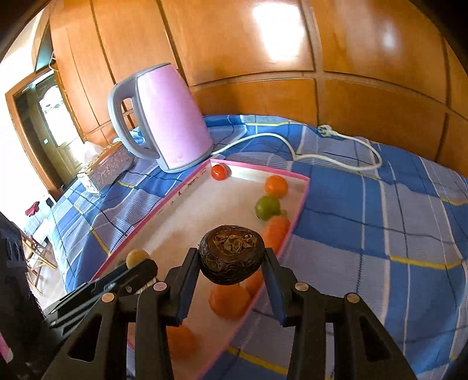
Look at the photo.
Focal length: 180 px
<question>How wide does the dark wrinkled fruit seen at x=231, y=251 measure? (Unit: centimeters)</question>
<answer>I'd put it at 3.9 cm.</answer>
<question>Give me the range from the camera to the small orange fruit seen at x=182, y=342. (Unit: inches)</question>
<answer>I'd say 4.7 in.</answer>
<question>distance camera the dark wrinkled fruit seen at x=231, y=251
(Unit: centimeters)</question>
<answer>Depth: 10.5 cm.</answer>
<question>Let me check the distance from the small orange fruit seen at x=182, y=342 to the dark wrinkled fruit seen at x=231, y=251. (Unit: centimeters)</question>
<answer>Best guess: 10.4 cm.</answer>
